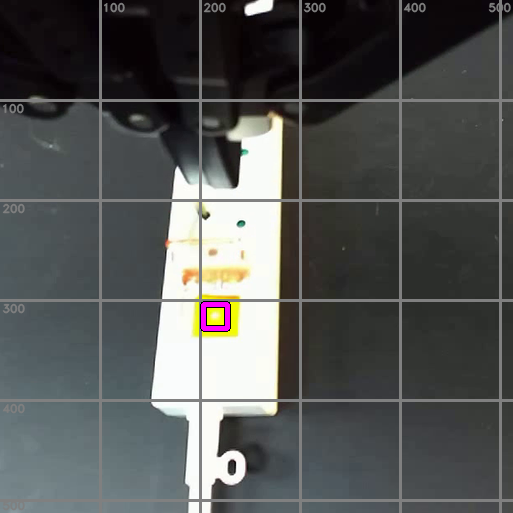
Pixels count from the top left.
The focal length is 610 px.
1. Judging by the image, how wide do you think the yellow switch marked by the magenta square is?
2.1 centimetres
